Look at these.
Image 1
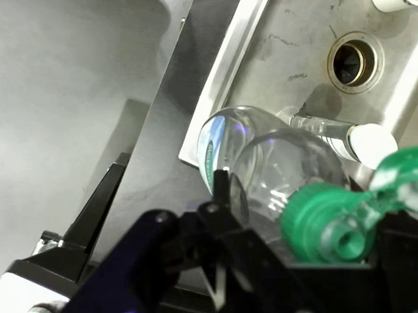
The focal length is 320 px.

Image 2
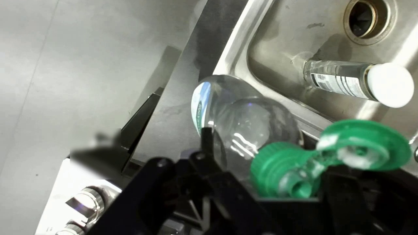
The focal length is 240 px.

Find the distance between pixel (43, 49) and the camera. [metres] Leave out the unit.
1.18
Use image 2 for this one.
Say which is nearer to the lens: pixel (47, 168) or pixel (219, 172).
pixel (219, 172)
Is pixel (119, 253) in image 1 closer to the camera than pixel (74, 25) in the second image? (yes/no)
Yes.
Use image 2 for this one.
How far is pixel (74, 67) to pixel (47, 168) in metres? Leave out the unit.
0.59
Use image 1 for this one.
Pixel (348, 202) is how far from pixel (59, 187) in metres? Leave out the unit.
1.40
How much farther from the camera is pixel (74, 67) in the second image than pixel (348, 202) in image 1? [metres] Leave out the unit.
1.12
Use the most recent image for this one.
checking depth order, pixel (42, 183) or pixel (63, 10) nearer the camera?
pixel (63, 10)
